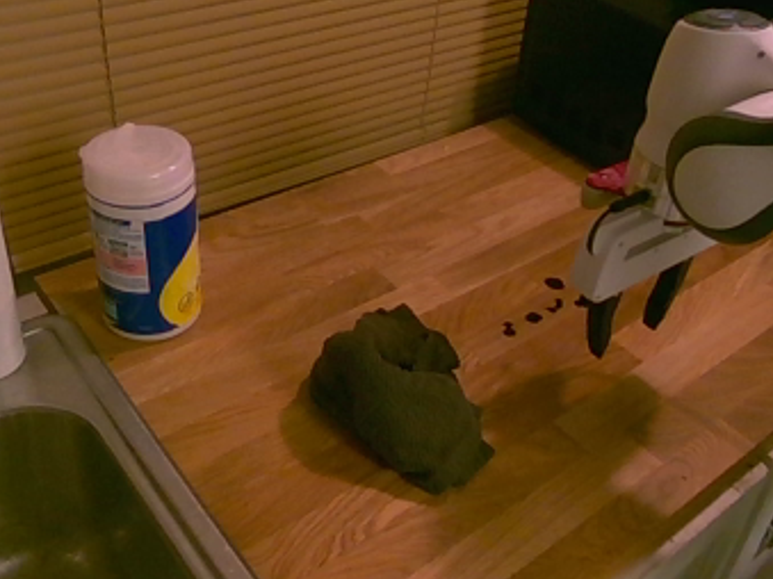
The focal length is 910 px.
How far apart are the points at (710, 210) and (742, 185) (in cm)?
3.1
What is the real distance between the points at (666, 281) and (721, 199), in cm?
28.8
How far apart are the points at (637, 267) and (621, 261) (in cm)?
3.3
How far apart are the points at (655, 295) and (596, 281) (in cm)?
16.7
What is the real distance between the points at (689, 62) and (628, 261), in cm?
18.5
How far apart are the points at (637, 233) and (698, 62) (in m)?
0.16
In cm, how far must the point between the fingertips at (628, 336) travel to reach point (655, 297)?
5.0
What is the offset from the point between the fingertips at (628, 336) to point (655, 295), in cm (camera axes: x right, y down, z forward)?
3.0, -4.1, 0.7
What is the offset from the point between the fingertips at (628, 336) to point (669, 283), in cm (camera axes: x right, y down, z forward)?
3.8, -5.5, -1.2
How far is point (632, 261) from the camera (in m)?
0.82
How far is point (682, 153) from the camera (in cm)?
67.0
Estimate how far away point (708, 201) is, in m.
0.66
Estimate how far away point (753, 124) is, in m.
0.64
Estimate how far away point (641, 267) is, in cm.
83.4
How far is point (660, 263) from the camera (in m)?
0.85
